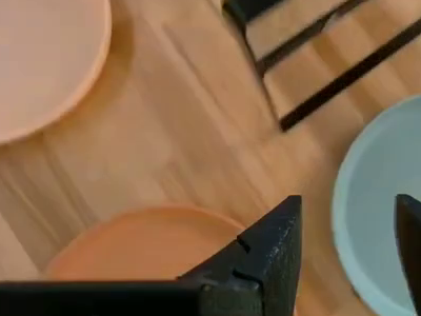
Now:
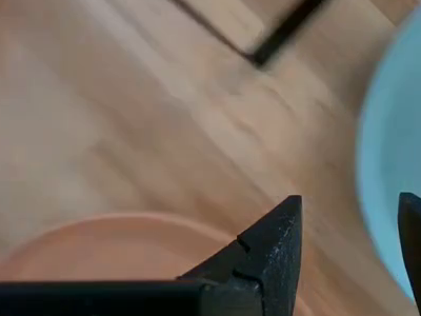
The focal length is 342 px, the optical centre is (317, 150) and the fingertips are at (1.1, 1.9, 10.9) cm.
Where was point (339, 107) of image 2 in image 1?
[325, 163]
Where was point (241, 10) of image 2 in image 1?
[278, 97]
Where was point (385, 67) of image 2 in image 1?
[361, 142]
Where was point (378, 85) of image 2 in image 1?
[352, 153]
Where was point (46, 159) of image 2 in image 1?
[135, 167]
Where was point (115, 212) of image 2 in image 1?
[172, 207]
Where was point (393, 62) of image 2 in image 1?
[362, 141]
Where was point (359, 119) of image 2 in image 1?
[339, 171]
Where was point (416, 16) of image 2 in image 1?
[379, 118]
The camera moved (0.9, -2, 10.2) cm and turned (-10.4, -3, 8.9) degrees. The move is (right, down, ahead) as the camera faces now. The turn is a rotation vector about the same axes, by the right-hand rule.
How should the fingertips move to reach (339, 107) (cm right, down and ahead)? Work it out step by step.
Same point in image 1: (325, 163)
Lens distortion: small
Without the rotation = (325, 163) rotated by (10.4, 3, -8.9) degrees = (340, 98)
Parallax in y = 98 − 107 = -9 px, too small to triangulate
Depth by eye ≈ 16.9 cm
Right of the camera = (x − centre x) × depth / focal length = (339 − 317) × 16.9 / 342 = 1.1 cm
Down from the camera = (y − centre y) × depth / focal length = (107 − 150) × 16.9 / 342 = -2.1 cm
From the fingertips = (right, down, depth) − fingertips = (1.1, -2.1, 16.9) − (1.1, 1.9, 10.9) = (0.0, -4.0, 6.0) cm
Between the fingers? no
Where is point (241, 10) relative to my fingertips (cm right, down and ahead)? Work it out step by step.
Same point in image 1: (278, 97)
Lens distortion: small
Without the rotation = (278, 97) rotated by (10.4, 3, -8.9) degrees = (282, 37)
Parallax in x = 282 − 241 = 41 px
Pixels from centre = 282 − 317 = -35 px
Depth = (focal length × move right − pixels from centre × move ahead) / parallax = (342 × 0.9 − (-35) × 10.2) / 41 = (307.8 − (-357)) / 41 = 664.8 / 41 = 16.2 cm
Right of the camera = (x − centre x) × depth / focal length = (241 − 317) × 16.2 / 342 = -3.6 cm
Down from the camera = (y − centre y) × depth / focal length = (10 − 150) × 16.2 / 342 = -6.6 cm
From the fingertips = (right, down, depth) − fingertips = (-3.6, -6.6, 16.2) − (1.1, 1.9, 10.9) = (-4.7, -8.5, 5.3) cm
Between the fingers? no
